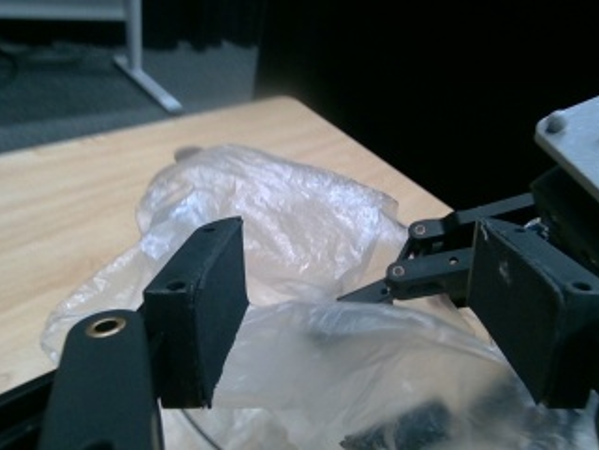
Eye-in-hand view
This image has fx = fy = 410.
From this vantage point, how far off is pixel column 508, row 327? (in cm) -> 8.0 cm
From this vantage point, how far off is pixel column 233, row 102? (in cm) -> 198.6 cm
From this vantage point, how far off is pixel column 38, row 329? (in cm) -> 30.7 cm
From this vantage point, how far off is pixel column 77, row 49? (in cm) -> 194.6 cm
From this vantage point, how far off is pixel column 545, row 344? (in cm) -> 6.7 cm
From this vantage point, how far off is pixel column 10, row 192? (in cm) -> 39.3 cm
